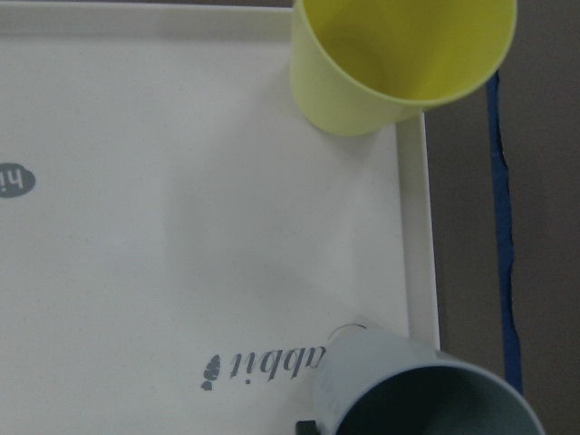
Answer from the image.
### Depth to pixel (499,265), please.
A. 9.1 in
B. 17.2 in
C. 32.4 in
A

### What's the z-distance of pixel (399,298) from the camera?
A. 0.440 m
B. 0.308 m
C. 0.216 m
C

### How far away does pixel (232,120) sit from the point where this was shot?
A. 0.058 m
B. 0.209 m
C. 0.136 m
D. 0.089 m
B

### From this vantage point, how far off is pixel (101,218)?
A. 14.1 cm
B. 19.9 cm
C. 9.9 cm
B

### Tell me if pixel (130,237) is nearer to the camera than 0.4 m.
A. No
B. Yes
B

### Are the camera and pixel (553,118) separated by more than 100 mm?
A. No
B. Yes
B

